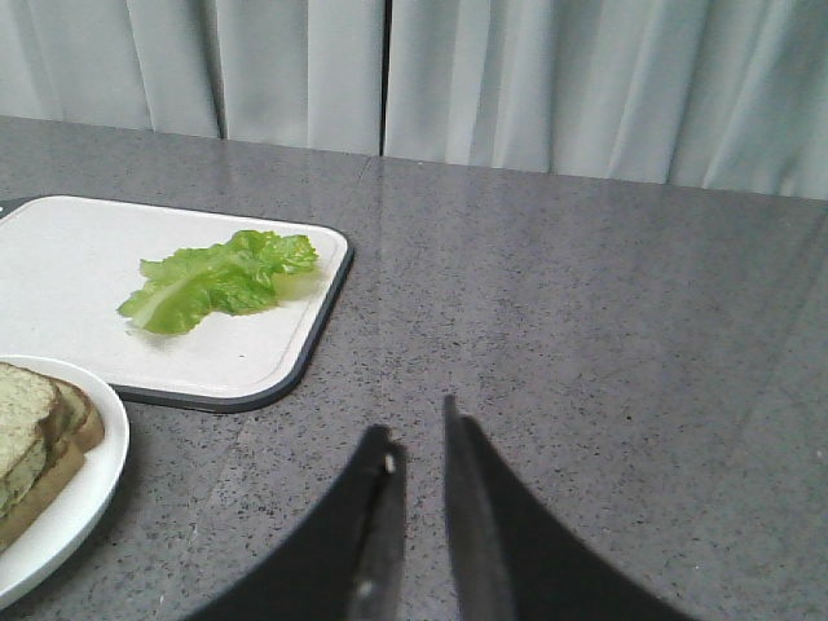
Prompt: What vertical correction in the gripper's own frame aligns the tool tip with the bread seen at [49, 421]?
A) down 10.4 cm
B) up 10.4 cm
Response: A) down 10.4 cm

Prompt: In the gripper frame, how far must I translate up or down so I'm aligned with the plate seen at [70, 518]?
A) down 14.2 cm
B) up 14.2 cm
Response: A) down 14.2 cm

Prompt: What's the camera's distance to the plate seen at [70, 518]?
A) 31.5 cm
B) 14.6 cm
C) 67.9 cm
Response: A) 31.5 cm

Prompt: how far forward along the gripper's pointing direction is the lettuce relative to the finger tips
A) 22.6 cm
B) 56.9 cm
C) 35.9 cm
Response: C) 35.9 cm

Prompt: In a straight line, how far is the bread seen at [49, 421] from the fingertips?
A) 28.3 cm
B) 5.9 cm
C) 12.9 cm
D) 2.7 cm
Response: A) 28.3 cm

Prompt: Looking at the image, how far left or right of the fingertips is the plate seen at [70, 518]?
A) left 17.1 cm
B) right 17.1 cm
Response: A) left 17.1 cm

